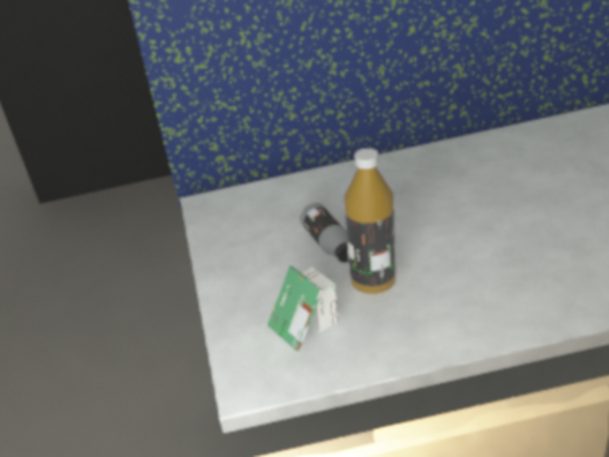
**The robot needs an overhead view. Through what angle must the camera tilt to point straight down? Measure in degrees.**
54

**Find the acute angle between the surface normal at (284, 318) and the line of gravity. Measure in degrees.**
58

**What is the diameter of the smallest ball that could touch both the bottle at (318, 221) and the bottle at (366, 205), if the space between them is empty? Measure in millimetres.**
13

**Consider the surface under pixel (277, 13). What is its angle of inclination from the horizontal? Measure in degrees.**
90

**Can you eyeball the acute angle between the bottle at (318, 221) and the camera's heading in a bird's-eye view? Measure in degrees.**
20

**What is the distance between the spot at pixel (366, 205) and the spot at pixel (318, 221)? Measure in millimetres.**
188

